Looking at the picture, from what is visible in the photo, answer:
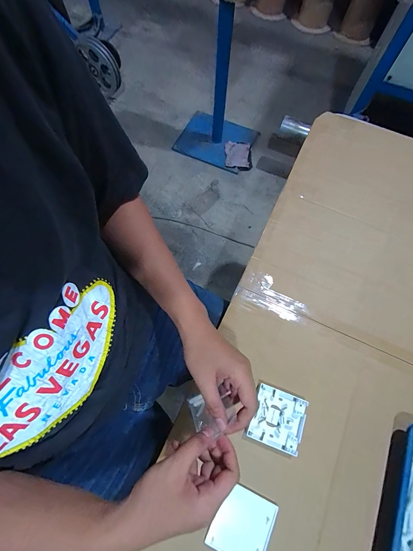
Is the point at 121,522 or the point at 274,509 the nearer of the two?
the point at 121,522

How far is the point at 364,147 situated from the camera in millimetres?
655

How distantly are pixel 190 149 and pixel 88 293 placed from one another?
5.079 feet

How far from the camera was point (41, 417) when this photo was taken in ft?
0.906

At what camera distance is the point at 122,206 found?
38.3 cm

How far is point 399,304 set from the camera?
1.717ft

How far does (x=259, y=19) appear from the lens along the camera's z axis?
80.36 inches

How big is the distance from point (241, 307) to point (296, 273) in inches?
5.88

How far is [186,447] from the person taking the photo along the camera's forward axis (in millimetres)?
297

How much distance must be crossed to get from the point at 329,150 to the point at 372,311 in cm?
40.0

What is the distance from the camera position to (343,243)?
57.4 centimetres

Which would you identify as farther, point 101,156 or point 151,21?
point 151,21

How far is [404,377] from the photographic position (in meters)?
0.473

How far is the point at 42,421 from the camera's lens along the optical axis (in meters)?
0.278

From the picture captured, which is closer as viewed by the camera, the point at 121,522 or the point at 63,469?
the point at 121,522

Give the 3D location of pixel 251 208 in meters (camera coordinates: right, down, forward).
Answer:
(0.256, -0.375, 1.448)

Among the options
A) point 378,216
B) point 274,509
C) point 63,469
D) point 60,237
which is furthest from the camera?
point 378,216

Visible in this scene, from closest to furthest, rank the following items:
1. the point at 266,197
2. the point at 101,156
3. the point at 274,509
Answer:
1. the point at 101,156
2. the point at 274,509
3. the point at 266,197

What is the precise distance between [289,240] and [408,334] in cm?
29.5

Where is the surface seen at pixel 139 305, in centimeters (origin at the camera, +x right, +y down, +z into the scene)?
(-10.4, 4.6, 40.1)

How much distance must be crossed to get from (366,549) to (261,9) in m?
2.954

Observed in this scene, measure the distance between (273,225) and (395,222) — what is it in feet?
0.941

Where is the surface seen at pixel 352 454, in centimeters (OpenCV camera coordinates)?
(24.2, 29.6, 41.8)
